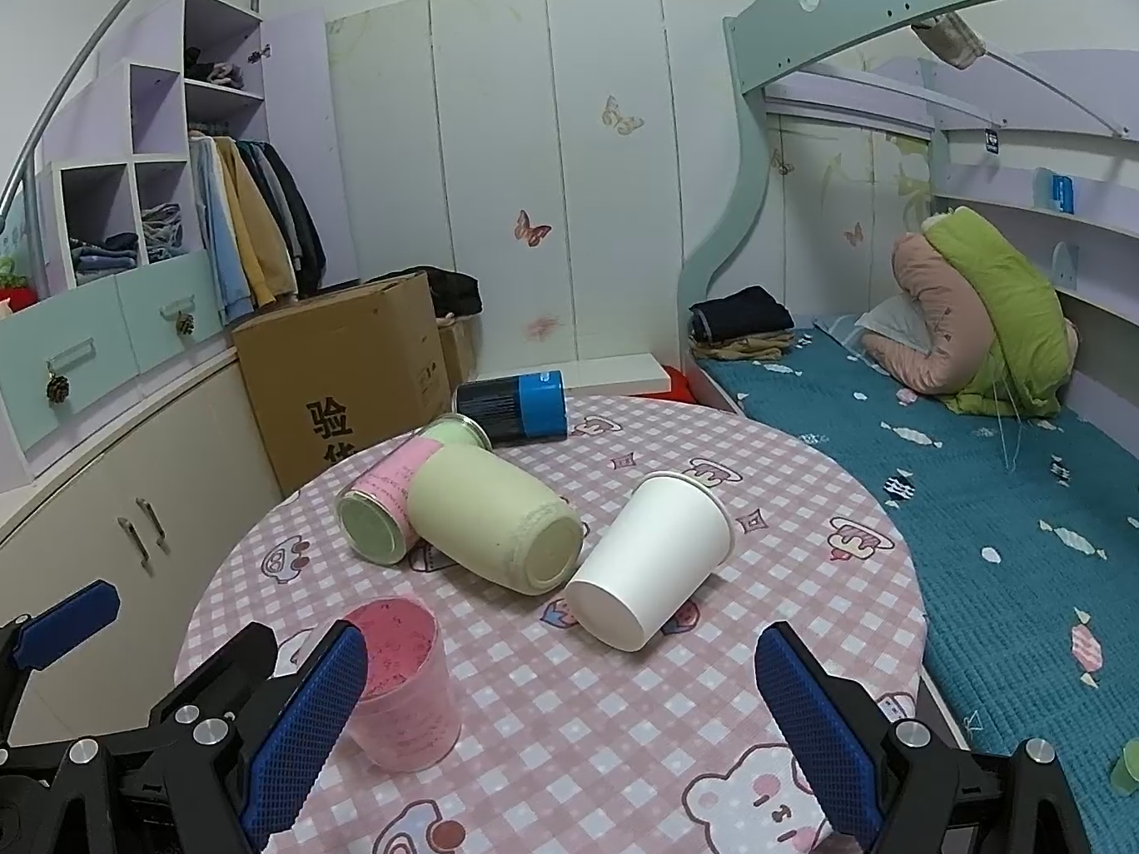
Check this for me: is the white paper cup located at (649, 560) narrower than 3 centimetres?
no
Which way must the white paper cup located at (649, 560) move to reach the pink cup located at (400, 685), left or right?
left
